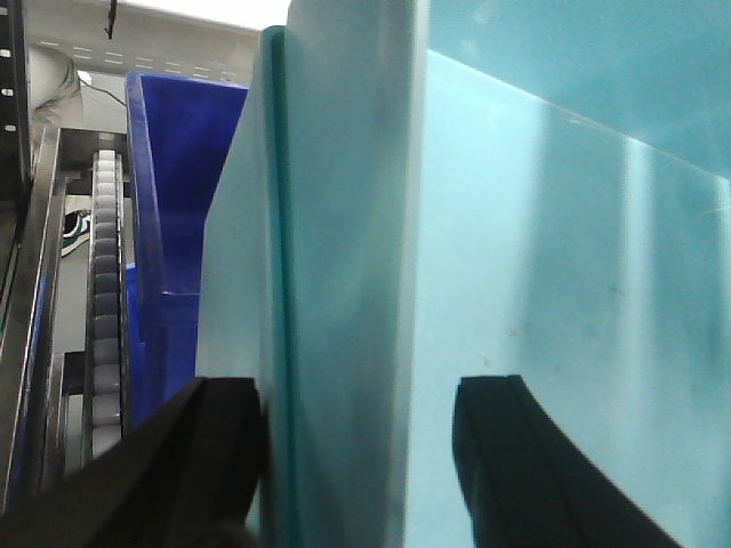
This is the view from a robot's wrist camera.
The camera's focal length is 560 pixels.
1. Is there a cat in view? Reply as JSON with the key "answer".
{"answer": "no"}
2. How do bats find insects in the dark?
Many bats make high-pitched calls and listen for the echoes.
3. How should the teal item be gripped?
Close the jaws gently on its edge so that it doesn't bend or slip.
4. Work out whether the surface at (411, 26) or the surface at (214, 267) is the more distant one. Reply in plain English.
Probably the surface at (214, 267).
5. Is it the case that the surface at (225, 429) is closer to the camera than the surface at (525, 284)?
Yes.
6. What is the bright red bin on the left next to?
The bin is blue, not red; it's beside the rollers.
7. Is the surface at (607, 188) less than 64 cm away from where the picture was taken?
Yes.
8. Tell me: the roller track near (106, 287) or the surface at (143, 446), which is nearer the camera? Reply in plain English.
The nearer one is the surface at (143, 446).
